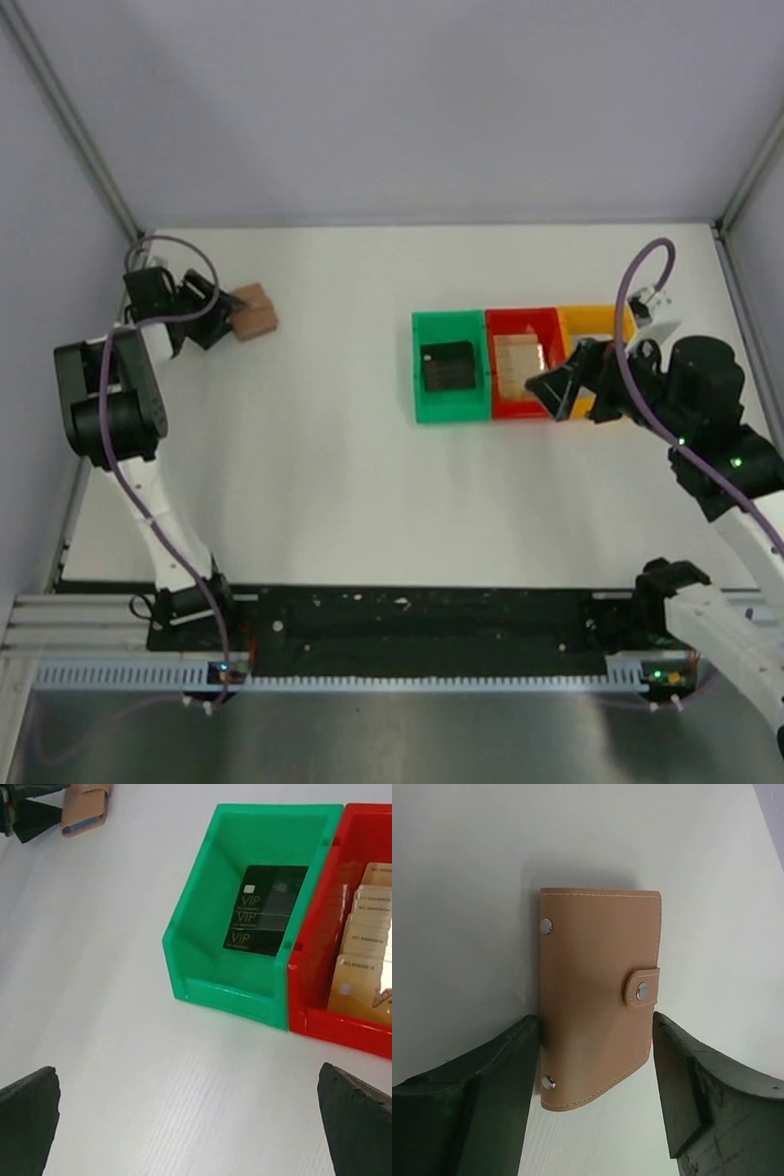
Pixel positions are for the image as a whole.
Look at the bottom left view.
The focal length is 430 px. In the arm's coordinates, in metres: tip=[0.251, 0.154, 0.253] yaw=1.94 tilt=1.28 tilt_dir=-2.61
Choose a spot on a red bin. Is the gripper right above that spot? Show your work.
Red bin: pixel (378, 1039)
Going straight down, the gripper lands at: (330, 1136)
Error right in the image ≈ 0.049 m
Error up in the image ≈ 0.064 m
Image right, in the arm's axes = (cos(yaw), sin(yaw)) = (cos(1.94), sin(1.94)) = (-0.361, 0.933)
Image up, in the arm's axes = (-sin(yaw), cos(yaw)) = (-0.933, -0.361)
Move = error right * image right + error up * image up = 0.049 * (-0.361, 0.933) + 0.064 * (-0.933, -0.361) = (-0.077, 0.023) m
Goal = tip + move = (0.251, 0.154) + (-0.077, 0.023) = (0.174, 0.177) m
Distance to move = sqrt((-0.077)^2 + 0.023^2) = 0.080 m
Lined up (within 0.02 m)? 0.080 >= 0.02, so no
